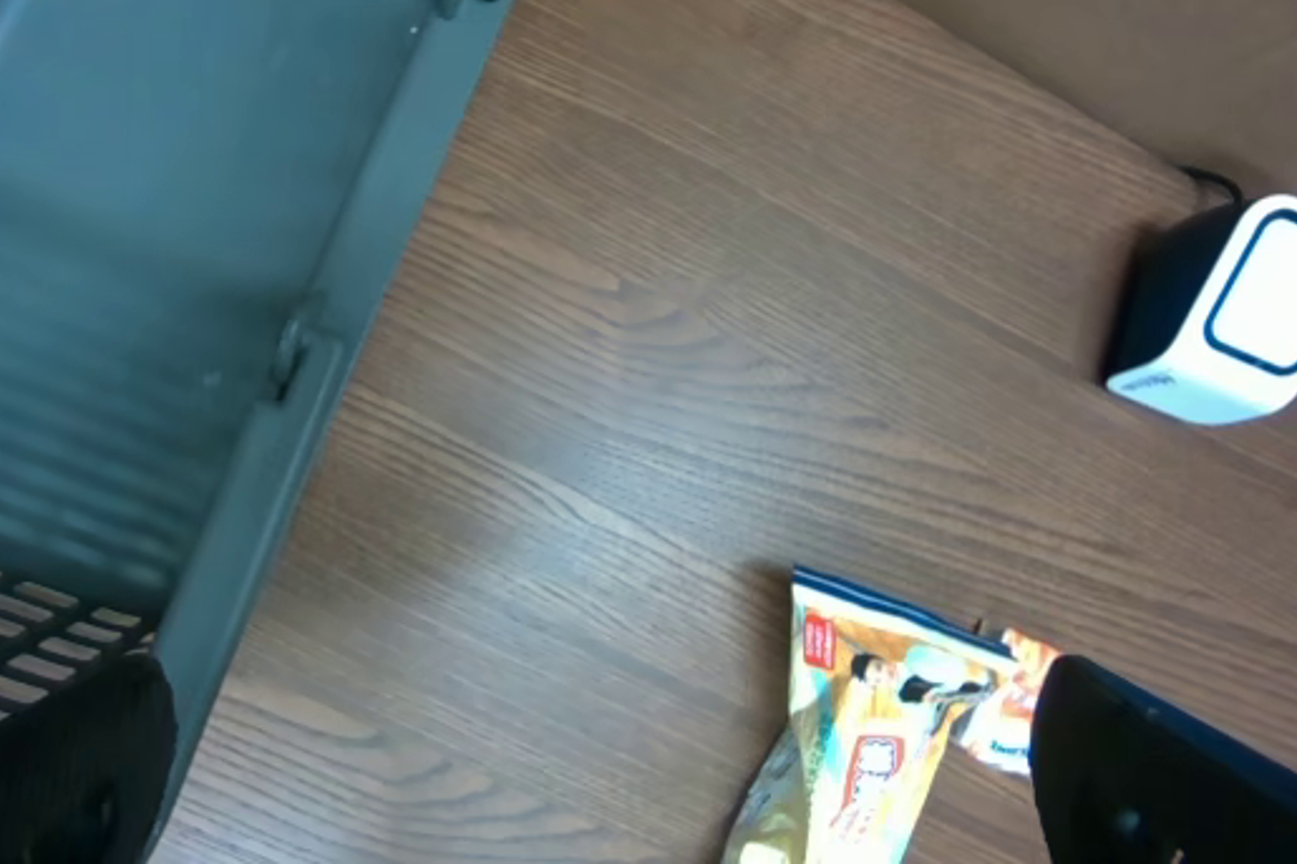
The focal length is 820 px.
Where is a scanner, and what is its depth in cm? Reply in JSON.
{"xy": [1252, 311], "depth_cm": 47.0}
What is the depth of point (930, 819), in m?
0.49
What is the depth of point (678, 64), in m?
0.50
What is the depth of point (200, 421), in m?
0.43
